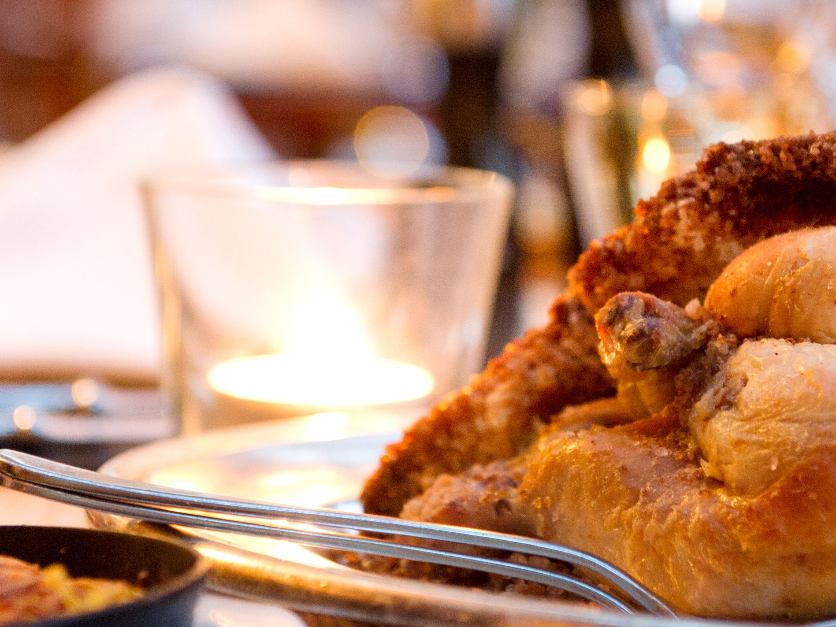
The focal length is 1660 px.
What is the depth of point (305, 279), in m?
0.857
